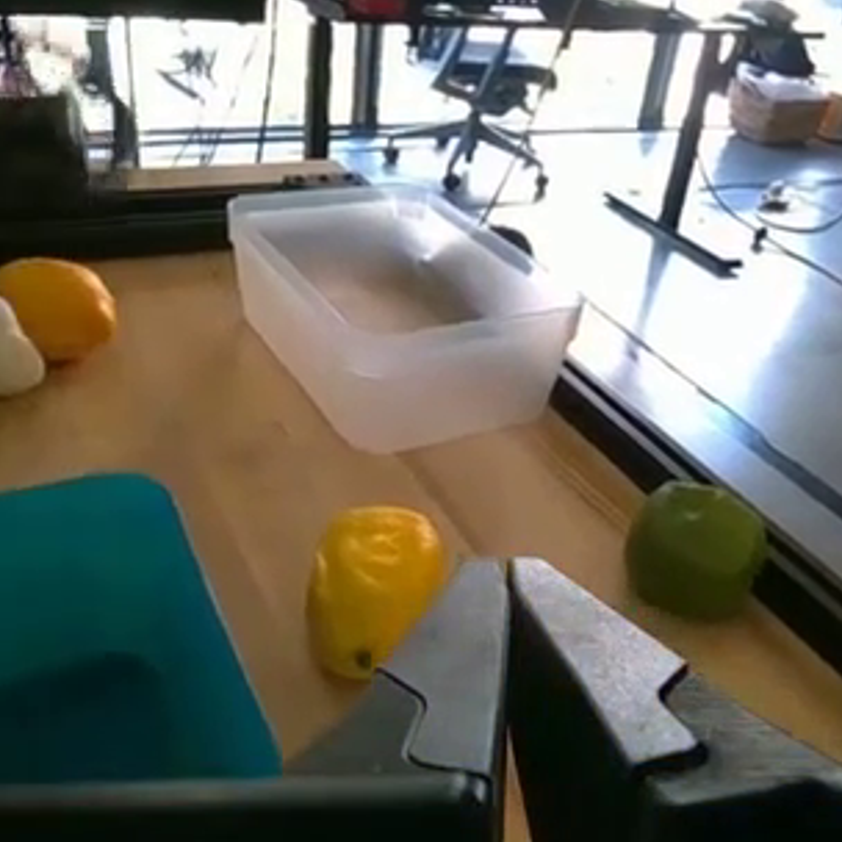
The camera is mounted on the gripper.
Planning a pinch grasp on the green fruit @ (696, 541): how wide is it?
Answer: around 4.8 centimetres
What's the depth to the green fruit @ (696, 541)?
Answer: around 33.4 centimetres
